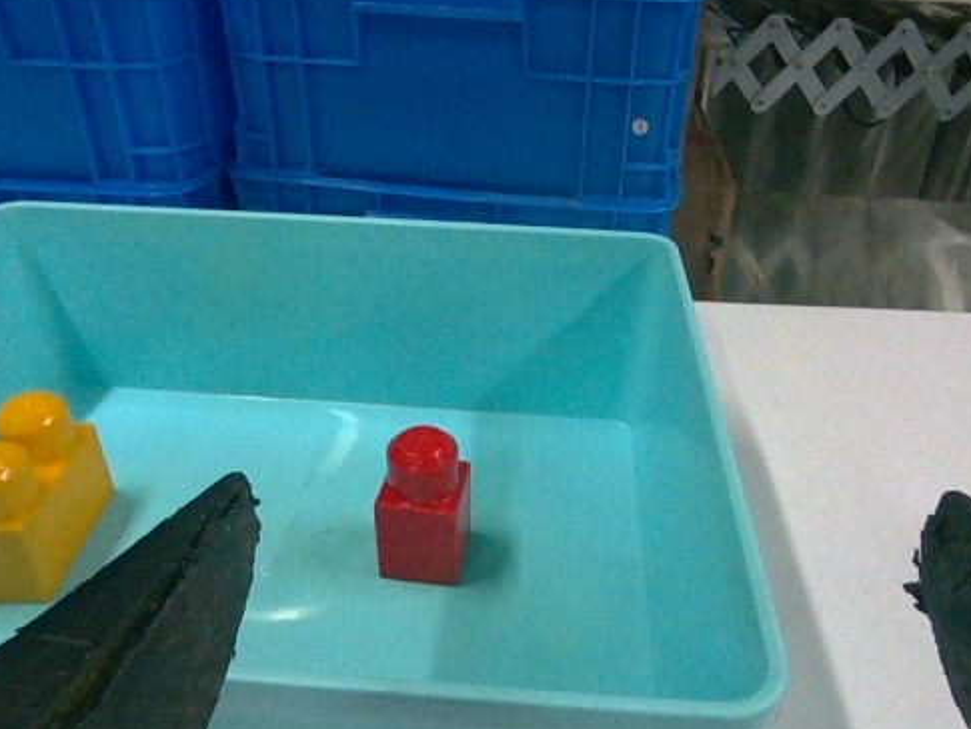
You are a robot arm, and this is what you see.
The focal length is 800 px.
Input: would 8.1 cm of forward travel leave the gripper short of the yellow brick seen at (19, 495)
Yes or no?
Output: yes
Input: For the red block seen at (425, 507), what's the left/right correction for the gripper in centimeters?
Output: left: 4.4 cm
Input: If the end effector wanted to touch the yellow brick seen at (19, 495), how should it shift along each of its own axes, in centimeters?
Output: left: 18.3 cm, then down: 11.8 cm, then forward: 12.9 cm
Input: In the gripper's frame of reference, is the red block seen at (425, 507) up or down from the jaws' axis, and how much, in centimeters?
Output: down: 13.0 cm
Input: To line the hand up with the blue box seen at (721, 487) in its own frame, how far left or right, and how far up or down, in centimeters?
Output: right: 4.6 cm, then down: 7.9 cm
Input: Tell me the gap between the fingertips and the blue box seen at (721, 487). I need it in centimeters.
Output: 13.1 cm
